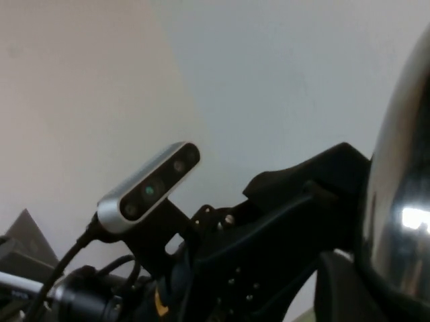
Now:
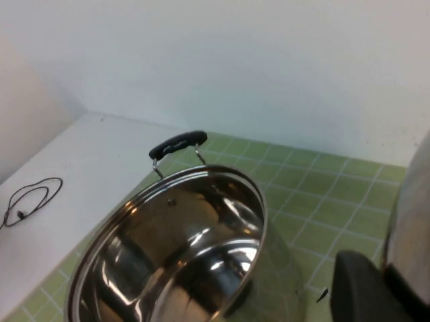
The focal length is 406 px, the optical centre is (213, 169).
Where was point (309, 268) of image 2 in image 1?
out of view
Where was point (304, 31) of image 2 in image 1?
out of view
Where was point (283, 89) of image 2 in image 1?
out of view
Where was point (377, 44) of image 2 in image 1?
out of view
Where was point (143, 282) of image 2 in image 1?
out of view
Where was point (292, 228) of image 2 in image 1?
out of view
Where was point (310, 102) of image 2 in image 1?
out of view
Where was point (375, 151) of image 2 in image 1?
out of view
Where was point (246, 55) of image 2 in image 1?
out of view
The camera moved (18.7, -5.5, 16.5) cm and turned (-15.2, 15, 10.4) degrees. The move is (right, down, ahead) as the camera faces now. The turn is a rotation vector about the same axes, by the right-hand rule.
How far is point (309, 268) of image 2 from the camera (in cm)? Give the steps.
Same point in image 1: out of view, so can't triangulate
Depth by eye: about 45.7 cm
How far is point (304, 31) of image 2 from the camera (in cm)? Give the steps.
Same point in image 1: out of view, so can't triangulate
Depth by eye: about 43.5 cm
